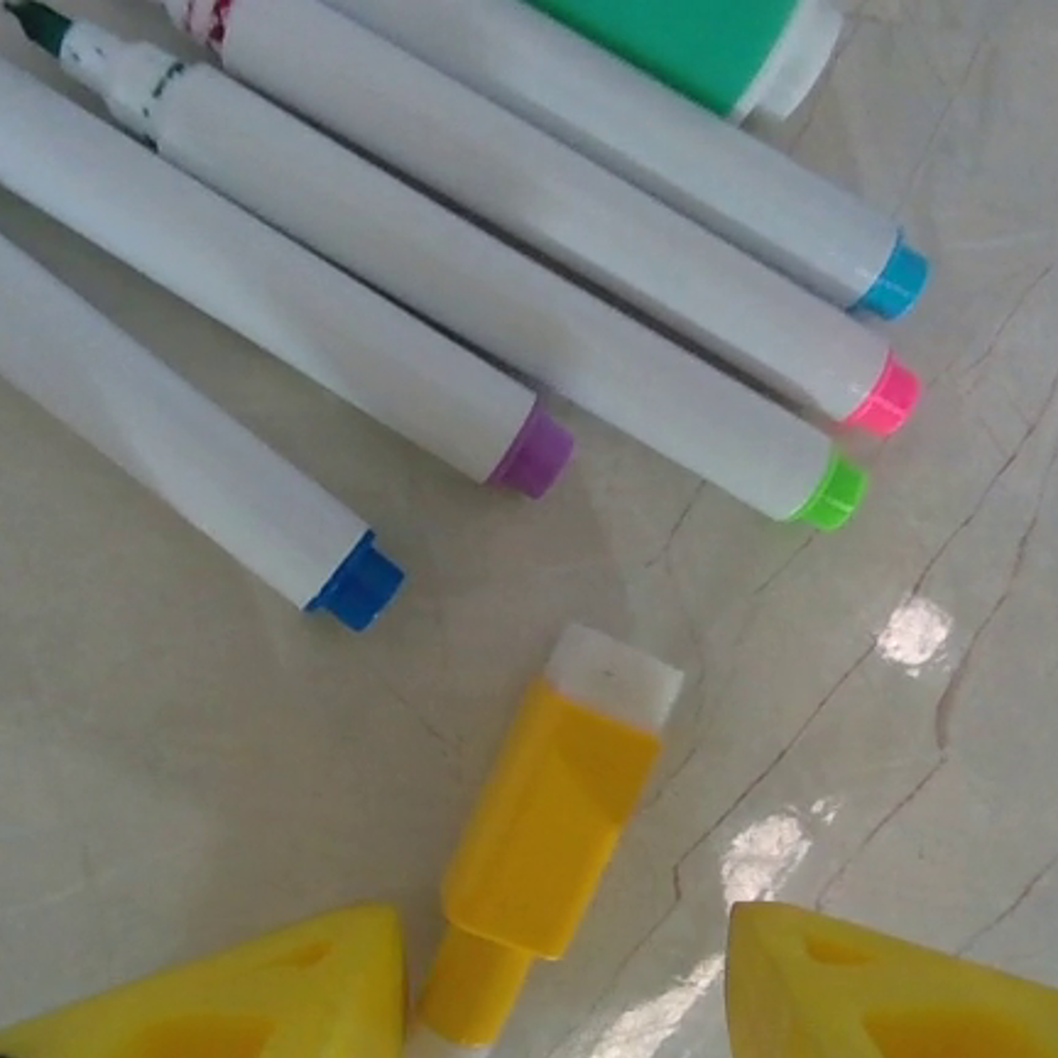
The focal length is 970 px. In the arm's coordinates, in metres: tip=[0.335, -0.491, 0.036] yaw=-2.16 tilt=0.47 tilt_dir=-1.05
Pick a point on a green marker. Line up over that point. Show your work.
Green marker: pixel (709, 37)
Where the gripper would land: (567, 954)
Error right in the picture ≈ 0.012 m
Error up in the picture ≈ 0.085 m
Picture right, in the arm's axes = (cos(yaw), sin(yaw)) = (cos(-2.16), sin(-2.16)) = (-0.556, -0.831)
Picture up, in the arm's axes = (-sin(yaw), cos(yaw)) = (0.831, -0.556)
Move = error right · picture right + error up · picture up = 0.012 · (-0.556, -0.831) + 0.085 · (0.831, -0.556) = (0.064, -0.057) m
New position = tip + move = (0.335, -0.491) + (0.064, -0.057) = (0.399, -0.548) m
Distance to move = √(0.064² + (-0.057)²) = 0.086 m
Lined up before moving (within 0.02 m)? 0.086 ≥ 0.02, so no
